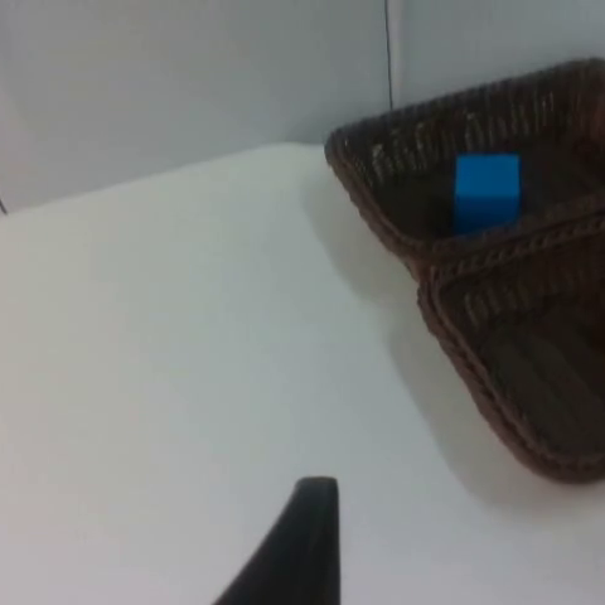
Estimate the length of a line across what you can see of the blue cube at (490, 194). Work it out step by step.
Actual size ≈ 4.8 cm
Opposite edges: (455, 194), (519, 194)
Apparent size = 519 − 455 = 64 px
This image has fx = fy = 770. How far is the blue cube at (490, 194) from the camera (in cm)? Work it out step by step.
Distance from the camera = focal length × actual size ÷ apparent size = 770 × 4.8 ÷ 64 = 57.8 cm
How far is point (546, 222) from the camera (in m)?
0.563
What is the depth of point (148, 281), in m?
0.656
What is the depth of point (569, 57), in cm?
85.8
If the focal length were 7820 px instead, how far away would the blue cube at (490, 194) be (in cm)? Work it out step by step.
Distance from the camera = focal length × actual size ÷ apparent size = 7820 × 4.8 ÷ 64 = 586.5 cm
